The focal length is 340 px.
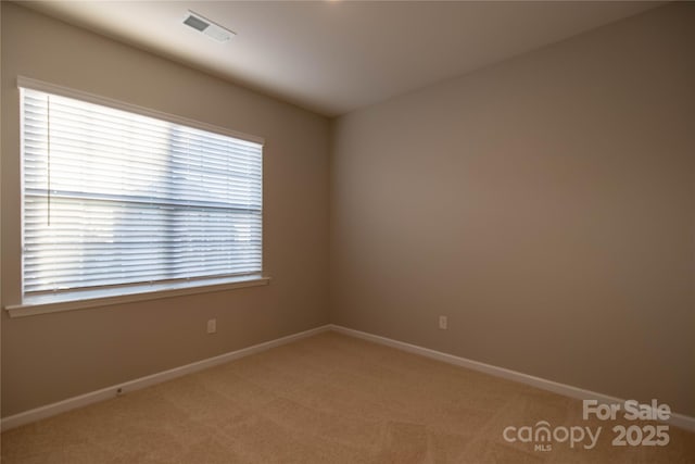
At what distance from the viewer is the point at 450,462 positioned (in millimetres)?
1846

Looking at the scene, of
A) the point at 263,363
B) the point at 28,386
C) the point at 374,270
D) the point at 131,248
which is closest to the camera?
the point at 28,386

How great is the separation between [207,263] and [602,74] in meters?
3.54

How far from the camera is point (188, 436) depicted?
2.07m

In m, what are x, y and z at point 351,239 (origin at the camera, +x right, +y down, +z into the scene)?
(0.05, 0.09, 4.10)

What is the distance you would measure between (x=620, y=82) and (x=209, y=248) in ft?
11.6

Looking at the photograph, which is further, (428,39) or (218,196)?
(218,196)

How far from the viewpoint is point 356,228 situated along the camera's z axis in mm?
4039

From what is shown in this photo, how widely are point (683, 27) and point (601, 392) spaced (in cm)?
248

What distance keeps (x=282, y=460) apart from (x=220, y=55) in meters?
2.93

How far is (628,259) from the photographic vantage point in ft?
7.73

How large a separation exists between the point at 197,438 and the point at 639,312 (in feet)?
9.80

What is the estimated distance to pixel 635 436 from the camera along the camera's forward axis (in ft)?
6.79

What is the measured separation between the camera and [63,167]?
2.37 metres

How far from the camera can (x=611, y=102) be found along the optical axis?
2402 millimetres

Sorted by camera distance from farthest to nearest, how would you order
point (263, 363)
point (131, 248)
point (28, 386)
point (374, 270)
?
1. point (374, 270)
2. point (263, 363)
3. point (131, 248)
4. point (28, 386)

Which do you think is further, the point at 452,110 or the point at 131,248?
the point at 452,110

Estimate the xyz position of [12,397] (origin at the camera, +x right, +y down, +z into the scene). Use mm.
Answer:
(-2112, 1041, 2145)

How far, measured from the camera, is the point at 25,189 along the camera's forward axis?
7.30 feet

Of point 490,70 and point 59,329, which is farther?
point 490,70

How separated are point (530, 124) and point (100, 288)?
3.59 metres

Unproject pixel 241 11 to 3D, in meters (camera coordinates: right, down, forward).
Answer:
(-0.70, -1.46, 2.25)

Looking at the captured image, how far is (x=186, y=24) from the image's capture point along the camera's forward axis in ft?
7.78
